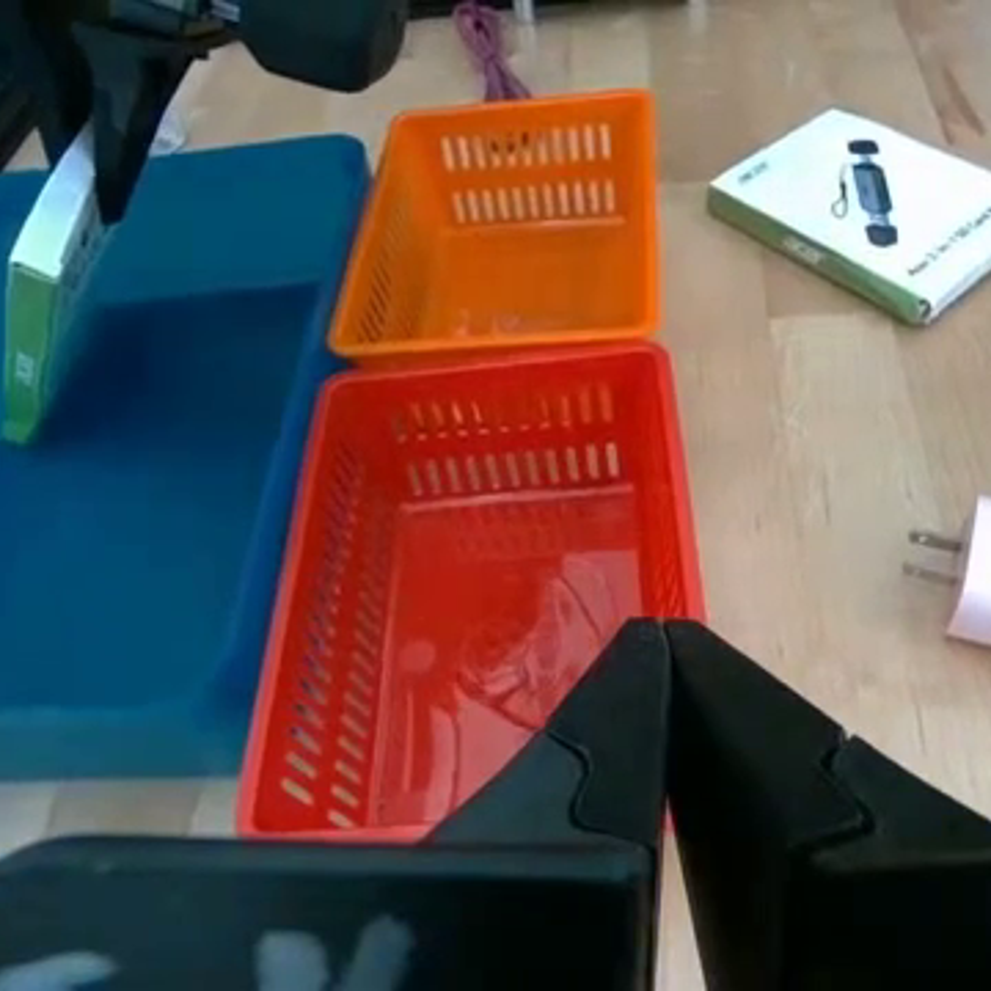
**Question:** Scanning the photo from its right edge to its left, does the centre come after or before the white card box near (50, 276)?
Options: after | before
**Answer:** before

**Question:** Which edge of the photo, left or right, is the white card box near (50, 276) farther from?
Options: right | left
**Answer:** right

